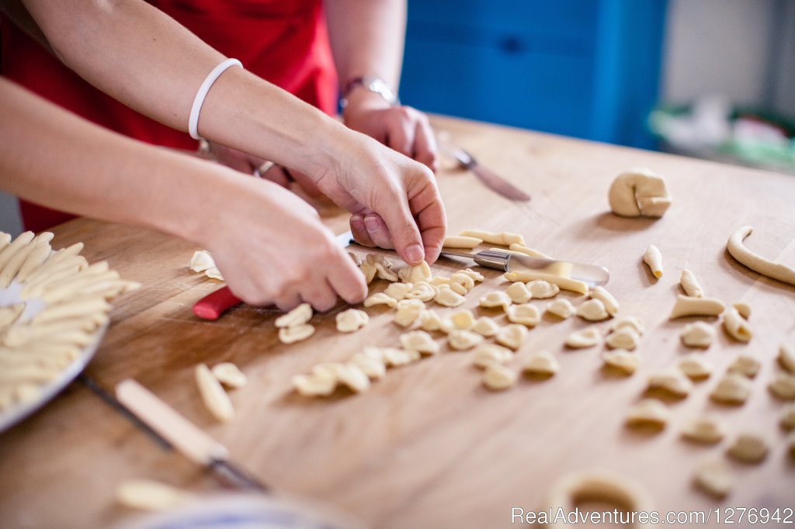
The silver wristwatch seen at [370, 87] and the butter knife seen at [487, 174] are 17.4 cm apart.
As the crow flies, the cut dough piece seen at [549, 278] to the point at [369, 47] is 44.7 cm.
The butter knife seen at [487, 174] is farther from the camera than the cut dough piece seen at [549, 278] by 21.8 cm.
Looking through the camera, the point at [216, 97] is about 93.4 cm away.
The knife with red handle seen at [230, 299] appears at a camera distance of 86.2 cm.
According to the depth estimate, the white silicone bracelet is 93.3 cm from the camera.
